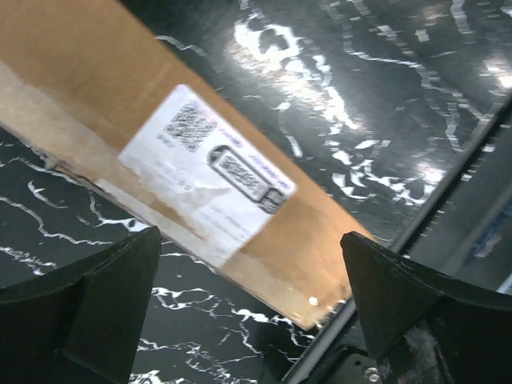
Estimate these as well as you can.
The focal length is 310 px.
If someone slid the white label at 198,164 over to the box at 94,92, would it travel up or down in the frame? up
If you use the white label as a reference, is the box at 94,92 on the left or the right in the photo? left
